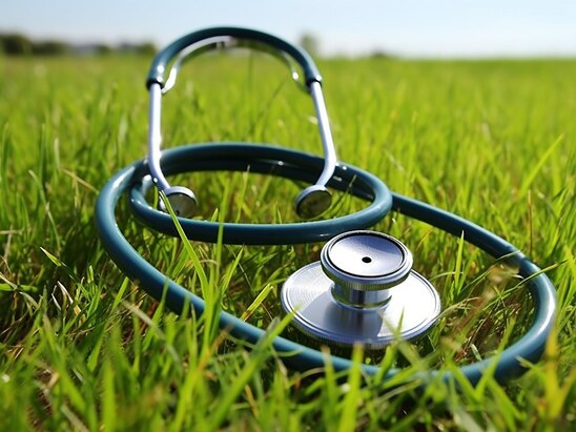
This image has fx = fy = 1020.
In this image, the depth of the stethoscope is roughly 310 mm.
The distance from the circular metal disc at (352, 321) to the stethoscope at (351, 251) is 21 mm.
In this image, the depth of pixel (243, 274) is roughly 352 mm.
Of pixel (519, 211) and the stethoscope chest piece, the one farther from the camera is pixel (519, 211).
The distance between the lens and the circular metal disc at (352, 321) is 306 mm.
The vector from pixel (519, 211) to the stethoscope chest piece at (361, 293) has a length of 130 mm.
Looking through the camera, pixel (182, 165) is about 407 mm away.
